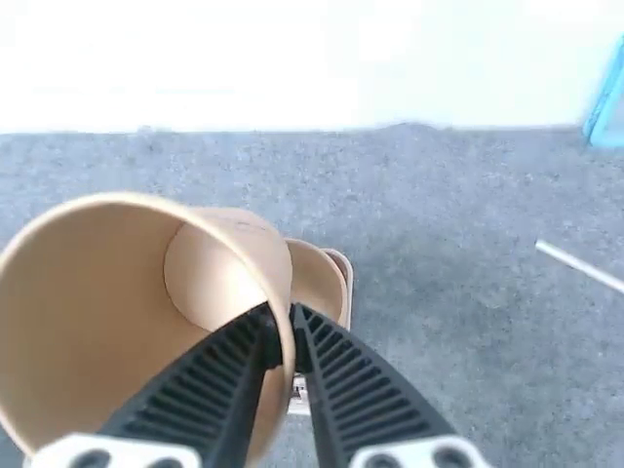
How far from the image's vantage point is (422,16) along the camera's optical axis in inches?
16.95

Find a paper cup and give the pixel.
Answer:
(117, 302)

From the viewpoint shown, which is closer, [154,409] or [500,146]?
[154,409]

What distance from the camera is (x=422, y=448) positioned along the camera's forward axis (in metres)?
0.074

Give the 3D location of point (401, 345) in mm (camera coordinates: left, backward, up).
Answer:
(-67, -375, -95)

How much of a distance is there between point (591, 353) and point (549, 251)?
0.096m

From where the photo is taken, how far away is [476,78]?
0.484 meters

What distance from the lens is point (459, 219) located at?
17.00 inches

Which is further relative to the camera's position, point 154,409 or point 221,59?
point 221,59

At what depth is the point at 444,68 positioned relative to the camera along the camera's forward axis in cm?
47.7

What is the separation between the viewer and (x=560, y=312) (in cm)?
38.4

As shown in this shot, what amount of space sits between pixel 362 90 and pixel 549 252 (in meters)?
0.262

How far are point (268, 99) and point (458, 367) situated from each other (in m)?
0.355

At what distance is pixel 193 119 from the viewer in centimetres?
54.4

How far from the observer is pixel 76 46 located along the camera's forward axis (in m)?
0.466

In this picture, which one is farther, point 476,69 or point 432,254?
point 476,69

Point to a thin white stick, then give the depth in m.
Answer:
[580, 265], 0.403 m

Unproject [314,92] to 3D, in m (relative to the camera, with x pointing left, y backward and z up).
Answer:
(0.009, -0.507, 0.164)

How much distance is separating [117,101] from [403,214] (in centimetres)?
36.5
